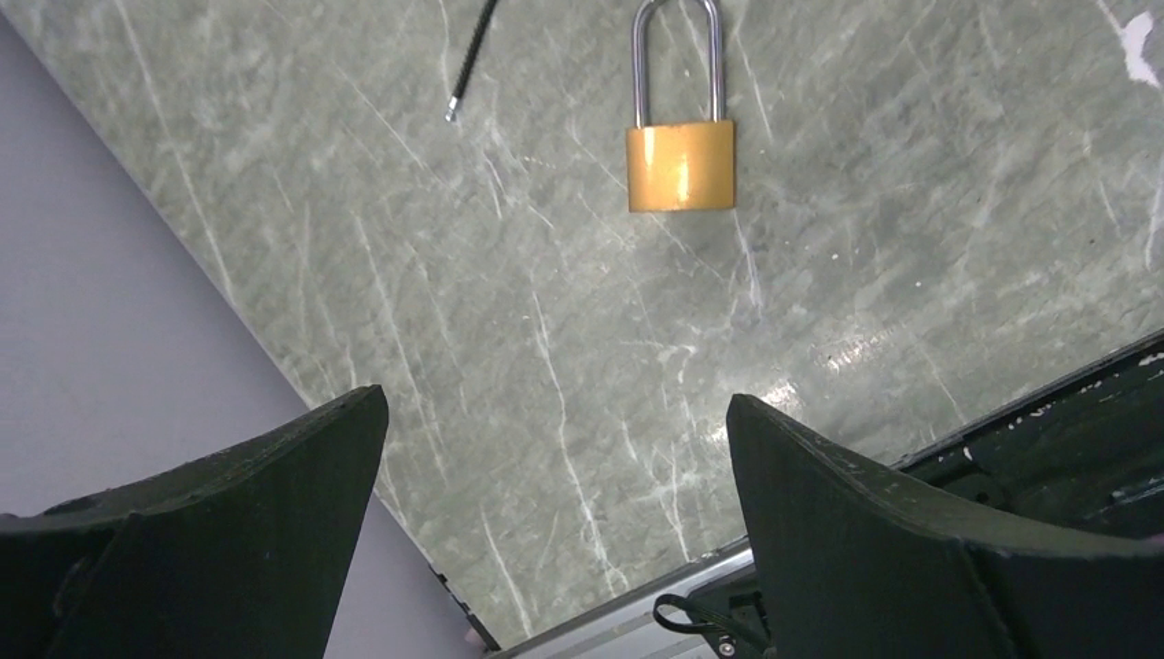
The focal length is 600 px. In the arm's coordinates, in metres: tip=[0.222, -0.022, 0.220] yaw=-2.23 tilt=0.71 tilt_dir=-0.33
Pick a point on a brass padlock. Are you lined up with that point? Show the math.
Brass padlock: pixel (681, 154)
Spot straight below the gripper: (668, 287)
Error right in the picture ≈ 0.007 m
Error up in the picture ≈ 0.074 m
Picture right, in the arm's axes = (cos(yaw), sin(yaw)) = (cos(-2.23), sin(-2.23)) = (-0.612, -0.790)
Picture up, in the arm's axes = (-sin(yaw), cos(yaw)) = (0.790, -0.612)
Move = error right · picture right + error up · picture up = 0.007 · (-0.612, -0.790) + 0.074 · (0.790, -0.612) = (0.054, -0.051) m
Goal = tip + move = (0.222, -0.022) + (0.054, -0.051) = (0.276, -0.073) m
Distance to move = √(0.054² + (-0.051)²) = 0.074 m
Lined up (within 0.02 m)? 0.074 ≥ 0.02, so no
